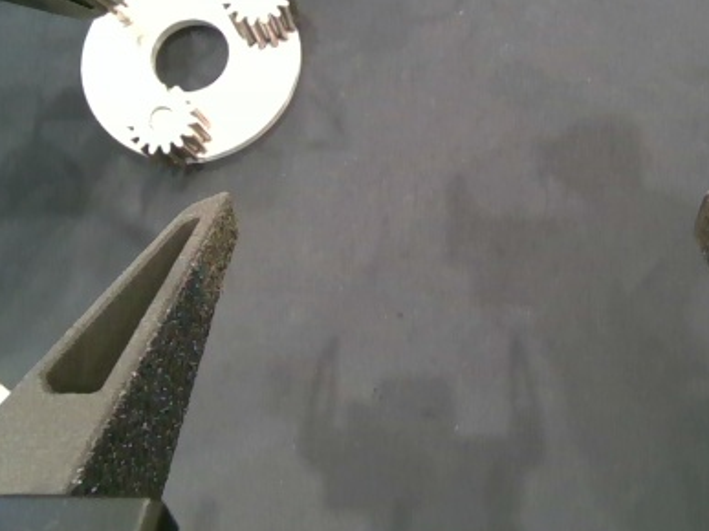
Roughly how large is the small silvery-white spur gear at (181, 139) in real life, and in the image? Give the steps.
Real size ≈ 4.1 cm
Edge pixels: (150, 108), (198, 156)
Size in pixels = √((198 - 150)² + (156 - 108)²) = 68 px
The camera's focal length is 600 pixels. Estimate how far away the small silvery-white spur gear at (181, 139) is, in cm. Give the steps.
Distance from the camera = focal length · real size / size in pixels = 600 · 4.1 / 68 = 36.2 cm
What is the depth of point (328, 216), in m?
0.358
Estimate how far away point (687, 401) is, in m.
0.334
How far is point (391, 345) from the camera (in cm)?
34.3
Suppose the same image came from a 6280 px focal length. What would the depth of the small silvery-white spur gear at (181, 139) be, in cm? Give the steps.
Distance from the camera = focal length · real size / size in pixels = 6280 · 4.1 / 68 = 378.6 cm
